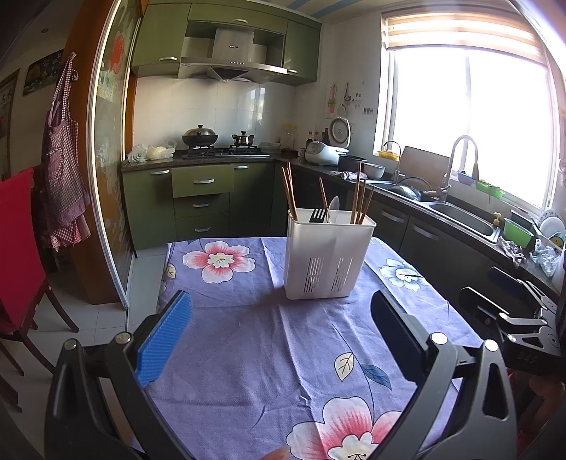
measured depth of the white slotted utensil holder seen at (327, 256) - 1.2 feet
range to point (140, 318) - 3.5 feet
the purple floral tablecloth seen at (248, 336) range from camera - 1.0 feet
lens-to-point (159, 167) distance - 4.5 feet
point (188, 117) camera range - 5.8 feet
point (224, 102) camera distance - 6.2 feet
point (408, 90) depth value - 4.0 feet
camera-to-point (184, 234) distance - 5.7 feet
